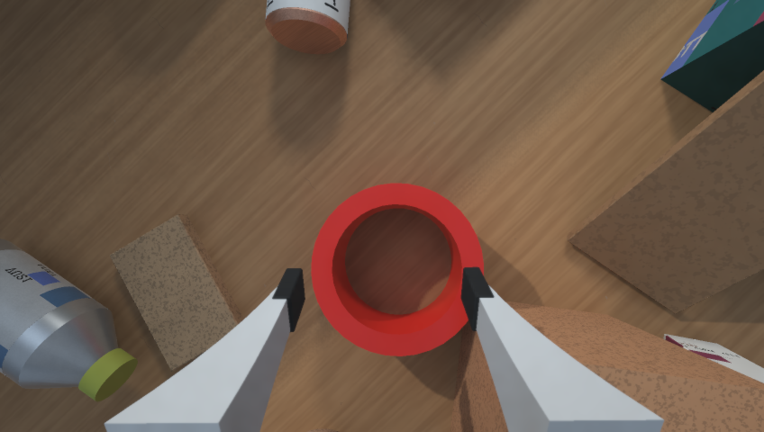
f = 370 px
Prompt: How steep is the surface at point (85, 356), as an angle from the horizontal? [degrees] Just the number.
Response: 49

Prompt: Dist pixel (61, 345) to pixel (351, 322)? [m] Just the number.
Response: 0.178

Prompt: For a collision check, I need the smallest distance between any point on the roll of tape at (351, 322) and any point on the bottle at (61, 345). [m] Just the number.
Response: 0.137

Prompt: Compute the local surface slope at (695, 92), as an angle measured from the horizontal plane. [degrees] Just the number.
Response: 90

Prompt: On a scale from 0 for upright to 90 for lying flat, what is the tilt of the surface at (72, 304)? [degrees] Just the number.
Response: 12

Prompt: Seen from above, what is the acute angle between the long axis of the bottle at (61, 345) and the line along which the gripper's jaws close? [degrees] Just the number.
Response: 33

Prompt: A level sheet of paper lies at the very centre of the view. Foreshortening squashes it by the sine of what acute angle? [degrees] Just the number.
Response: 86

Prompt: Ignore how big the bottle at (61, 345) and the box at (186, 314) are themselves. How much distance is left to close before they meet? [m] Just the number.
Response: 0.014

